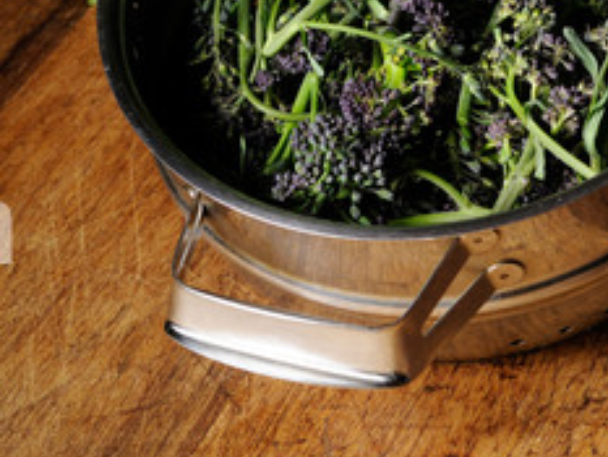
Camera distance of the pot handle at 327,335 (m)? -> 0.595 m
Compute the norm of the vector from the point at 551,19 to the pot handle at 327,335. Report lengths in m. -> 0.131 m
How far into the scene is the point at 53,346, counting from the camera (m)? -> 0.722 m
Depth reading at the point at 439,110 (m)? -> 0.665 m
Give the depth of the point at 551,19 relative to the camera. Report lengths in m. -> 0.667 m
